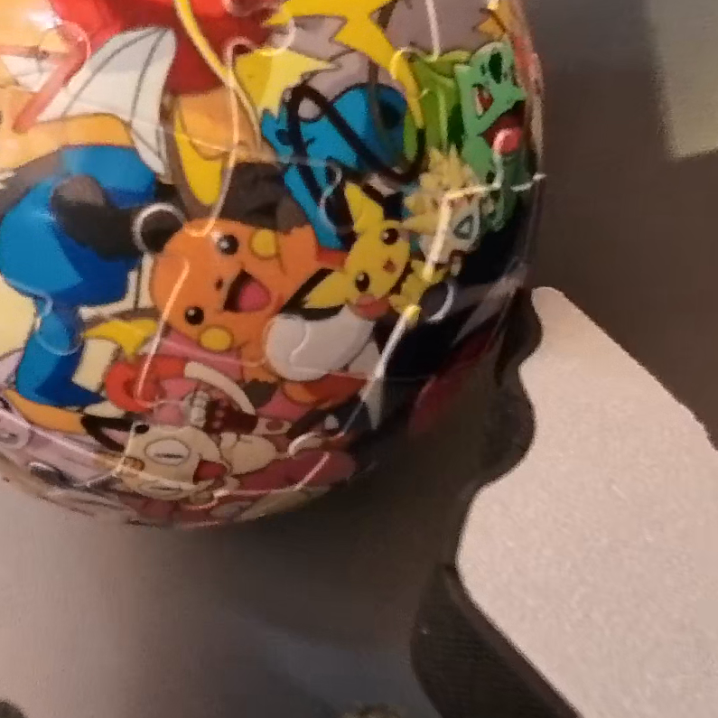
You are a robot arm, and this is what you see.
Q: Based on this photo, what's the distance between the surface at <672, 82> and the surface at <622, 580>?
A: approximately 225 mm
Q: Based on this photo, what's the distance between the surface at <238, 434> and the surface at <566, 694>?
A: approximately 49 mm
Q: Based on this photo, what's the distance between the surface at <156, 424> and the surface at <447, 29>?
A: approximately 64 mm
